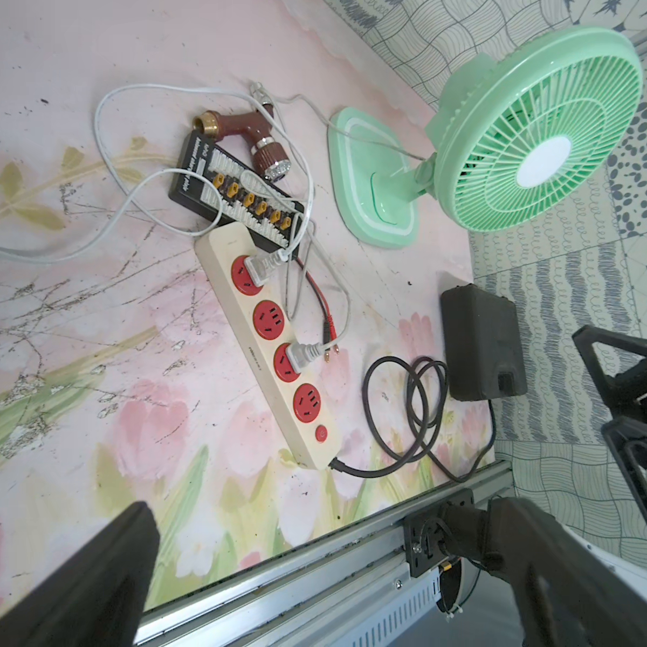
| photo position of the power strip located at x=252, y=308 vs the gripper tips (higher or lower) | higher |
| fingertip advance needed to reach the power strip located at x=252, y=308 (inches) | 9.9 |
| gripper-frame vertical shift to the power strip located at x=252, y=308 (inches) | down 2.5 |
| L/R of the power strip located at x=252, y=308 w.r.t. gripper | left |
